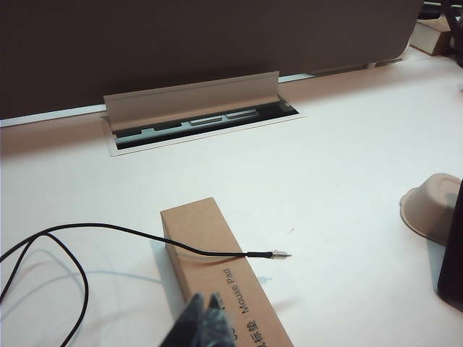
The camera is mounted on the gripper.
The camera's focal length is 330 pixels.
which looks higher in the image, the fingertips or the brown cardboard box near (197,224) In the image, the brown cardboard box near (197,224) appears higher than the fingertips.
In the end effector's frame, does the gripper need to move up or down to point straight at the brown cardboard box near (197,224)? Shift down.
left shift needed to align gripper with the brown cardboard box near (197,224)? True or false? True
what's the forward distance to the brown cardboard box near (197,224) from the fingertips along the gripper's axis The brown cardboard box near (197,224): 23.1 cm.
